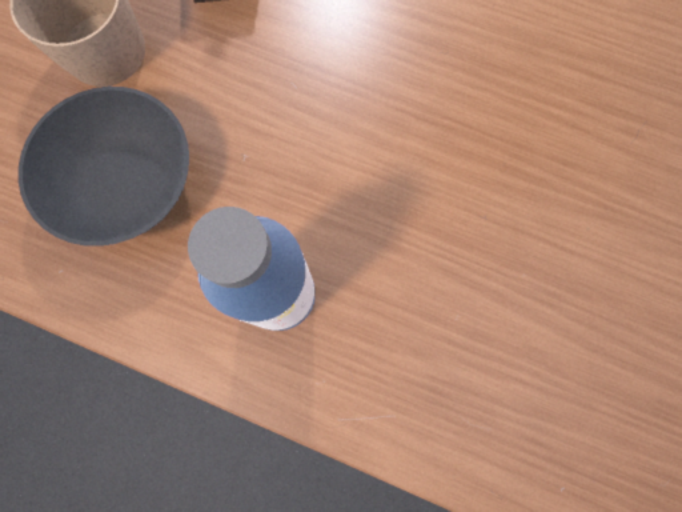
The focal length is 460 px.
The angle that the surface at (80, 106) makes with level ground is 65 degrees.
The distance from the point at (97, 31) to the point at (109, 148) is 0.079 m.
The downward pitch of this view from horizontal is 78 degrees.
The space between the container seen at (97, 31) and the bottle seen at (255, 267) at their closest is 0.176 m.
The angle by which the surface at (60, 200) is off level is 47 degrees.
